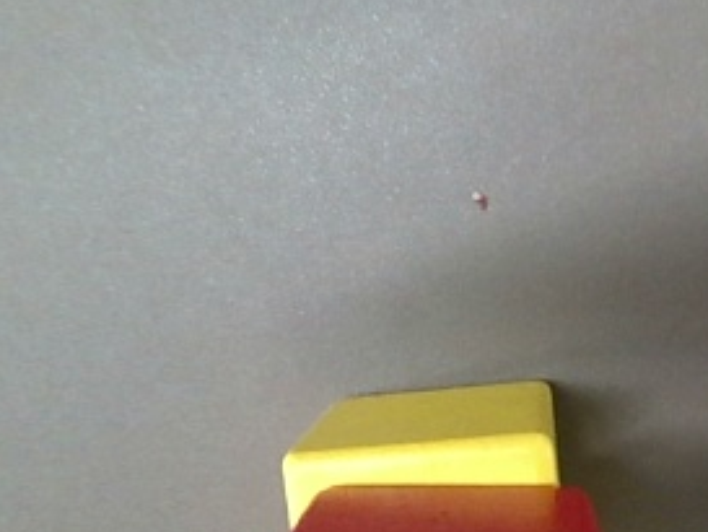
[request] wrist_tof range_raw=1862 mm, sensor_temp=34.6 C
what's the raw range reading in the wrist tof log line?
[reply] 1862 mm
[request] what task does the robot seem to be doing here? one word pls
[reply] grasping
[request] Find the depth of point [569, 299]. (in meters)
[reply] 0.217 metres from the camera.
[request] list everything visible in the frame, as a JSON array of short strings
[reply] ["yellow block", "translucent red piece at the bottom edge", "grey surface", "tiny reddish speck"]
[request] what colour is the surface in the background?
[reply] grey
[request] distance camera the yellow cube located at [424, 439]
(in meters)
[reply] Roughly 0.186 metres from the viewpoint.
